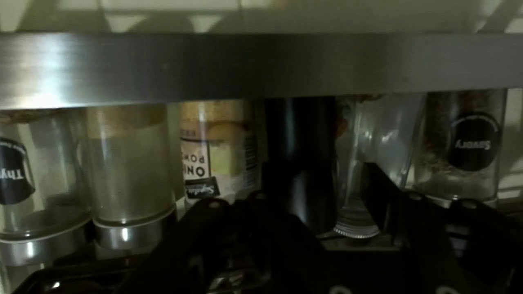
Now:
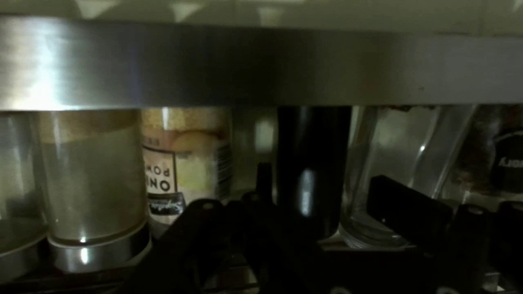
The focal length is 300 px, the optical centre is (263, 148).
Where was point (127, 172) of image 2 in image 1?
[158, 162]
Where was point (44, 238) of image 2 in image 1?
[90, 220]
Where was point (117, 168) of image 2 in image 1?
[150, 159]
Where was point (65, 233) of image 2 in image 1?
[108, 216]
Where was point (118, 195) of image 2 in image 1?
[151, 183]
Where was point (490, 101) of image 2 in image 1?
[465, 89]
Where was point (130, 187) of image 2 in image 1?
[161, 176]
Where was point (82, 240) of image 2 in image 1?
[123, 221]
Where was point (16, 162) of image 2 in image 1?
[64, 157]
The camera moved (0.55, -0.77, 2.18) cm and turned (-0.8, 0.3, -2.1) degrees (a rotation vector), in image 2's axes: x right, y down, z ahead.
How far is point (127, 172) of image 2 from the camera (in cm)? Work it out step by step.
In image 1: (158, 162)
Lens distortion: small
Corrected for the turn = (158, 162) rotated by (0.8, -0.3, 2.1) degrees = (156, 154)
Parallax in x = 156 - 127 = 29 px
Pixels from centre = 156 - 263 = -107 px
Depth = (focal length * move right - pixels from centre * move ahead) / parallax = (300 * 0.55 - (-107) * 2.18) / 29 = (165 - (-233.26)) / 29 = 398.26 / 29 = 13.7 cm
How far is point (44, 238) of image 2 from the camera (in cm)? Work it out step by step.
In image 1: (90, 220)
Lens distortion: small
Corrected for the turn = (90, 220) rotated by (0.8, -0.3, 2.1) degrees = (86, 209)
Parallax in x = 86 - 44 = 42 px
Pixels from centre = 86 - 263 = -177 px
Depth = (focal length * move right - pixels from centre * move ahead) / parallax = (300 * 0.55 - (-177) * 2.18) / 42 = (165 - (-385.86)) / 42 = 550.86 / 42 = 13.1 cm
